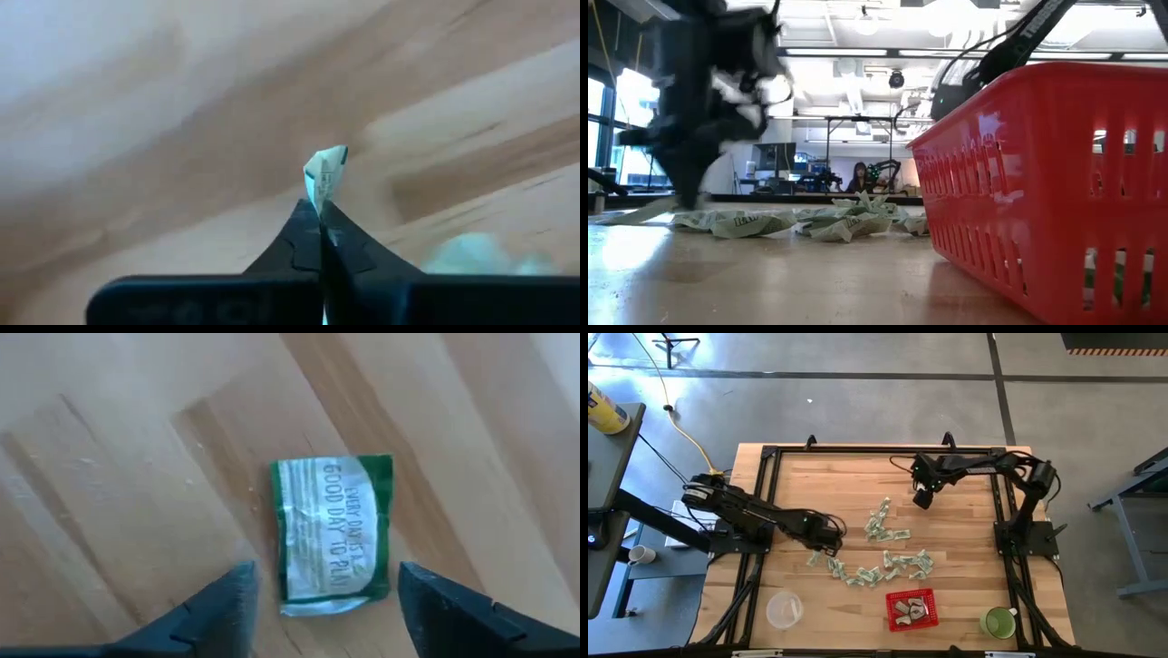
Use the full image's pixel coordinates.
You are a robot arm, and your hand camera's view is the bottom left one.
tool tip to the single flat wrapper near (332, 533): 13 mm.
